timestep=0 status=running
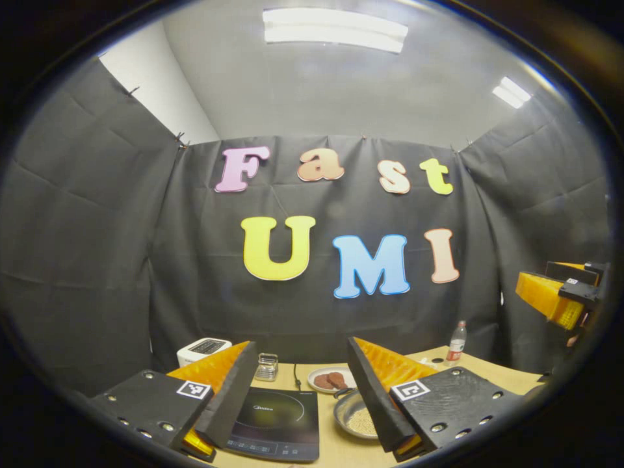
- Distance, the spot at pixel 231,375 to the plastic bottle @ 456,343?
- The spot at pixel 231,375 and the plastic bottle @ 456,343 sit about 0.876 meters from each other.
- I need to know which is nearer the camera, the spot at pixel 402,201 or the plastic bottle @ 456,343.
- Of the spot at pixel 402,201 and the plastic bottle @ 456,343, nearest the camera position is the plastic bottle @ 456,343.
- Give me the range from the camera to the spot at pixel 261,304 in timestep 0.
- The z-distance from the camera to the spot at pixel 261,304 in timestep 0 is 0.844 meters.
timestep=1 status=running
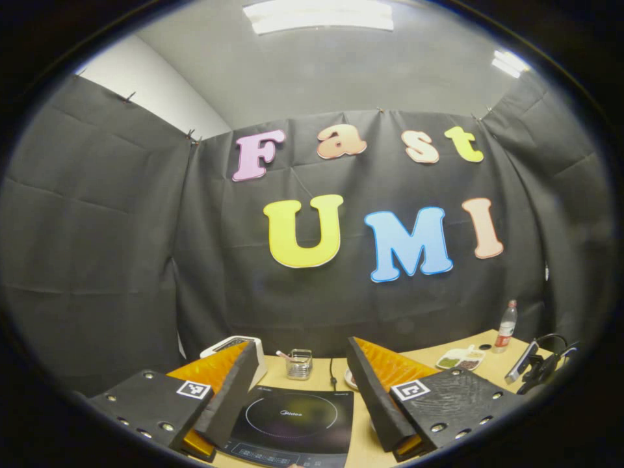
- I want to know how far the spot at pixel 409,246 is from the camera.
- From where the picture was taken, the spot at pixel 409,246 is about 0.783 meters away.
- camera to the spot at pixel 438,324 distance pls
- The spot at pixel 438,324 has a depth from the camera of 0.686 meters.
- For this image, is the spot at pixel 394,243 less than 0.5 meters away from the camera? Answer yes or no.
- No
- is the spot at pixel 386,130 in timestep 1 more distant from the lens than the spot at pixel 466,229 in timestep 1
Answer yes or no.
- Yes
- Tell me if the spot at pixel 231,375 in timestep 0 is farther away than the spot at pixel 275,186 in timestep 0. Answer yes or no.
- No
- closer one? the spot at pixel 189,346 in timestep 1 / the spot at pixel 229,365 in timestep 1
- Looking at the spot at pixel 189,346 in timestep 1 and the spot at pixel 229,365 in timestep 1, what sits nearer the lens is the spot at pixel 229,365 in timestep 1.
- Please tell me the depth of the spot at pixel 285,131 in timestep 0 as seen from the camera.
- The scene depth at the spot at pixel 285,131 in timestep 0 is 2.570 meters.
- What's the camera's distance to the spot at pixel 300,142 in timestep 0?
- The scene depth at the spot at pixel 300,142 in timestep 0 is 1.173 meters.
